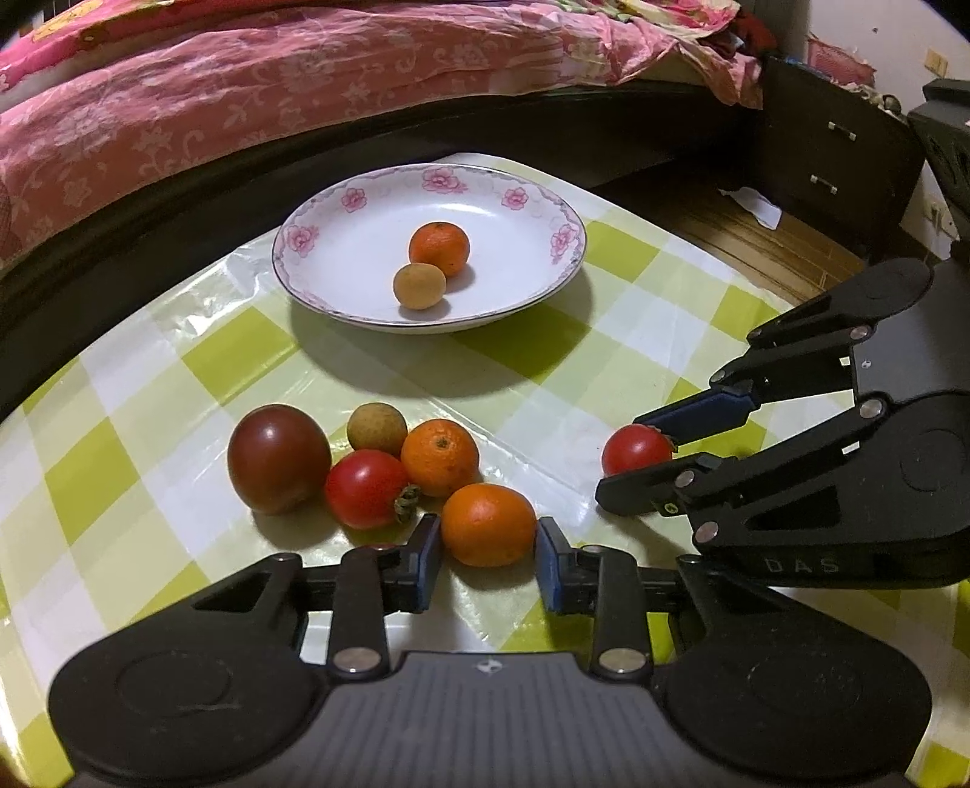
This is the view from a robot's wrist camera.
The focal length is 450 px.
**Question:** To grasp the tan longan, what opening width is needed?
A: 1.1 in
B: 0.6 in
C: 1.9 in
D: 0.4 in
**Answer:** A

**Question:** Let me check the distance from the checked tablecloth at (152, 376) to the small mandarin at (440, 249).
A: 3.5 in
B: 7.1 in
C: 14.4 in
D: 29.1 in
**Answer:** B

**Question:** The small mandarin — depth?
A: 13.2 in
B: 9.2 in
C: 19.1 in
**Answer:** B

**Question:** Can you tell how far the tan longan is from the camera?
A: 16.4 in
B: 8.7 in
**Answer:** B

